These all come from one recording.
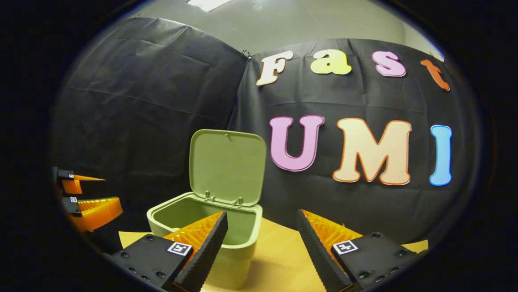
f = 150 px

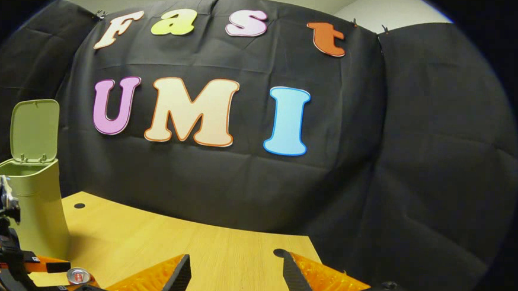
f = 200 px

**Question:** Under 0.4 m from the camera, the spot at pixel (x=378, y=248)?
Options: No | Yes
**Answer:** No

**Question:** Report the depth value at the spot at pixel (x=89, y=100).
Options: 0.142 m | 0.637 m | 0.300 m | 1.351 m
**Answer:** 0.637 m

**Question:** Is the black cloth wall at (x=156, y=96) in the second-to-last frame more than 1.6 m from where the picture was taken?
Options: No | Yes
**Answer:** No

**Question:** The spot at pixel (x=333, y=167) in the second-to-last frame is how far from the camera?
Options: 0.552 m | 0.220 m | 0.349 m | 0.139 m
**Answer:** 0.552 m

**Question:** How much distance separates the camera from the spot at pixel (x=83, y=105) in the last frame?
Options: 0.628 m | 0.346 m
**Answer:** 0.628 m

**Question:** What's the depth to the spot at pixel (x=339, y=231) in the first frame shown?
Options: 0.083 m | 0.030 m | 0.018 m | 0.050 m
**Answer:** 0.083 m

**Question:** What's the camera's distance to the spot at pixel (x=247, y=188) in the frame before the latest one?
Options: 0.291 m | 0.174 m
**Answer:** 0.291 m

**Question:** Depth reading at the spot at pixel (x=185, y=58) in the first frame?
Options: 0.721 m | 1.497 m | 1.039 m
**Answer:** 0.721 m

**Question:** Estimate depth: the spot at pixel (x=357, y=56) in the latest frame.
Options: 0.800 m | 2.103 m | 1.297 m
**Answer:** 0.800 m

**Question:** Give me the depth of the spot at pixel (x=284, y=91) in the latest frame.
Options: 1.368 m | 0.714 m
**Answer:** 0.714 m

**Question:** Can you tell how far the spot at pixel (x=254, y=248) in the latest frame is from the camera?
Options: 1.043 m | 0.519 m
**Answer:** 0.519 m

